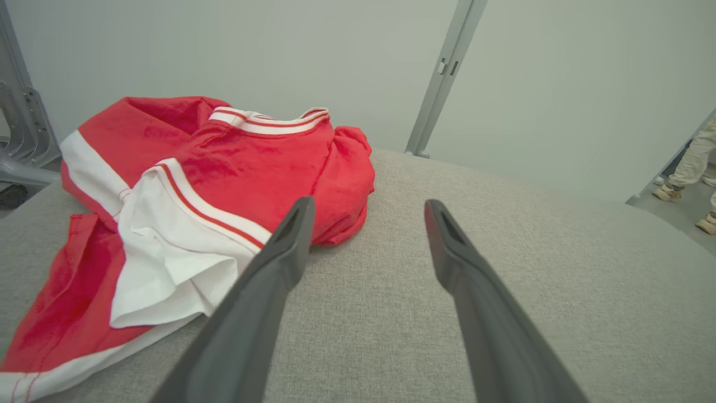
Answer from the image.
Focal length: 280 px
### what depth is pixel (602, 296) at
Approximately 11.1 inches.

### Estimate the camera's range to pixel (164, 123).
Looks like 10.3 inches.

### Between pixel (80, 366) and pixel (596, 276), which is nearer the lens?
pixel (80, 366)

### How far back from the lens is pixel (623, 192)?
Somewhere near 38.2 inches.

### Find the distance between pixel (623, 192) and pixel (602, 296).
My estimate is 39.6 inches.

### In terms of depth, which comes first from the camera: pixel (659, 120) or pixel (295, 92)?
Pixel (295, 92) is nearer the lens.

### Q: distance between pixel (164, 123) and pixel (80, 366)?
Close to 8.3 inches.

